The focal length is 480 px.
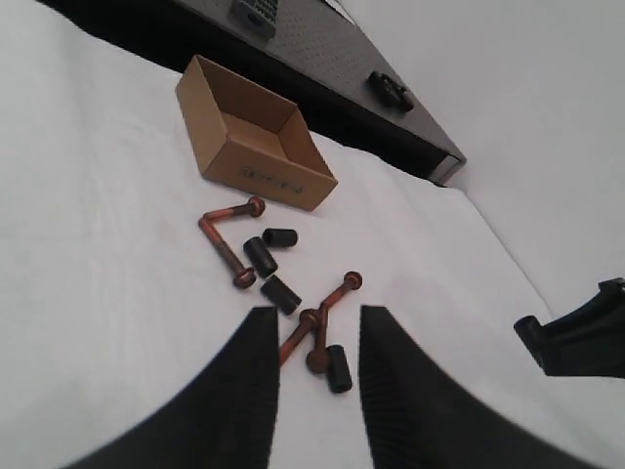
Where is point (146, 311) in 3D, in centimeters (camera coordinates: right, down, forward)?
(-11.1, 6.6, 32.5)

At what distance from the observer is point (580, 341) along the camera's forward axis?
0.34 metres

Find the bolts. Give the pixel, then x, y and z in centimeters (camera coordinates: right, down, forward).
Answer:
(223, 247), at (-7.4, 2.8, 39.9)

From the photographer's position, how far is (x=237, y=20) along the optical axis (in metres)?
0.67

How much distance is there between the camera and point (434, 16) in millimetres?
1179

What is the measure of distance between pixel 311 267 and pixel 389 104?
1.700ft

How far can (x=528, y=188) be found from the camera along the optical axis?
0.94 meters

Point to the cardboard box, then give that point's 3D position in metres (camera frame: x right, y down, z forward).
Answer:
(256, 175), at (-0.056, -0.038, 0.477)

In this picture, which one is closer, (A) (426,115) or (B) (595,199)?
(B) (595,199)

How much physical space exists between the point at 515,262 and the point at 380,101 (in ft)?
1.31

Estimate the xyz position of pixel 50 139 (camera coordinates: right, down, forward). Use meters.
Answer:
(-0.200, -0.057, 0.370)

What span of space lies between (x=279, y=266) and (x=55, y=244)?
19.3 cm

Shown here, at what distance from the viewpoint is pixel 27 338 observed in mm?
267

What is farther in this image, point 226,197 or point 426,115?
point 426,115

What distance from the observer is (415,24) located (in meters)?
1.22

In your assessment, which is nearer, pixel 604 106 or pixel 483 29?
pixel 604 106

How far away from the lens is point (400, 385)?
0.264ft

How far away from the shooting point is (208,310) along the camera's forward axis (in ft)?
1.18
